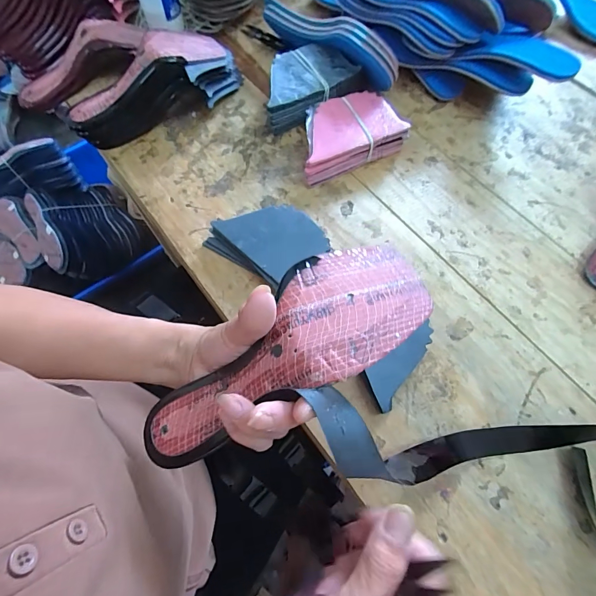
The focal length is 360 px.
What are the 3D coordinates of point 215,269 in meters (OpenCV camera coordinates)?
(-0.096, -0.033, 0.413)

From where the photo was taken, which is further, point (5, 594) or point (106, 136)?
point (106, 136)

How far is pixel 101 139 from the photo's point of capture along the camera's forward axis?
47.2 centimetres

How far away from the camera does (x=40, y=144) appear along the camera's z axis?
3.517ft

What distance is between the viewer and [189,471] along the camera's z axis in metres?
0.370

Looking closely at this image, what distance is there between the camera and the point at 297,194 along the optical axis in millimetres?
453

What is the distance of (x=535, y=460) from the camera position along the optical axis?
332mm

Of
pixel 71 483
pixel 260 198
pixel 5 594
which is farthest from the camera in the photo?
pixel 260 198

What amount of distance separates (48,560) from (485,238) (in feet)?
1.537

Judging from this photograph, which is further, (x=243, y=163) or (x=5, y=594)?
(x=243, y=163)

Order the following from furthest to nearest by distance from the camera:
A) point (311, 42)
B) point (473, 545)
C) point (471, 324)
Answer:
point (311, 42) > point (471, 324) > point (473, 545)

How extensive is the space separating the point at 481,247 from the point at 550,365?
0.146 meters

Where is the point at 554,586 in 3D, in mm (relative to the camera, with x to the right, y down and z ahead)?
(213, 240, 297)

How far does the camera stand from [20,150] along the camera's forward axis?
1.053 meters

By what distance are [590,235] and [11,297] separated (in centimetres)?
60.2

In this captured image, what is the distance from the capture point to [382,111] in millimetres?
456

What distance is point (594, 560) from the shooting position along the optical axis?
0.302m

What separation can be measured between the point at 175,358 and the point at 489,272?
347 millimetres

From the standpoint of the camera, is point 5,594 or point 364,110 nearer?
point 5,594

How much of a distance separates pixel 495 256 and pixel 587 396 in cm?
16.8

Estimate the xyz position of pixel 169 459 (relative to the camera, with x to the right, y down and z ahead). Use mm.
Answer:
(-90, 114, 251)

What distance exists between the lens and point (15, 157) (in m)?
1.049

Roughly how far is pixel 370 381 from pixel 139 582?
226mm
